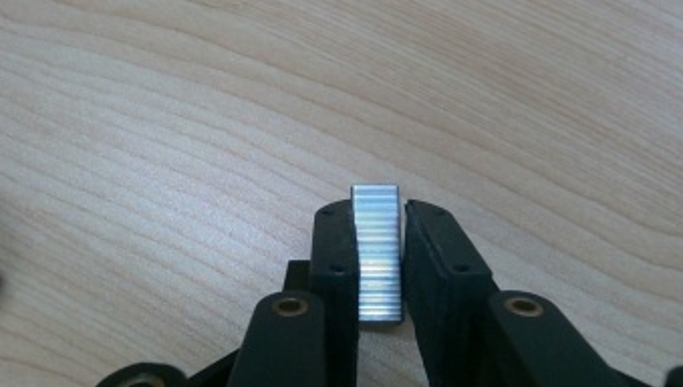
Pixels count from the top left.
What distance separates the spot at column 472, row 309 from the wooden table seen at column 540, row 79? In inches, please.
approx 3.9 in
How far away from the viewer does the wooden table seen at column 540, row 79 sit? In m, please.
I'd estimate 0.142 m.
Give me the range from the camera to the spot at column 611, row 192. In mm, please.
Close to 127 mm.
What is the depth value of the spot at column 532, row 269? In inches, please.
Approximately 4.6 in.
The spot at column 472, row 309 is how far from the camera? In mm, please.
It's about 73 mm away.
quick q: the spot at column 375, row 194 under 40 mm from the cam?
No.
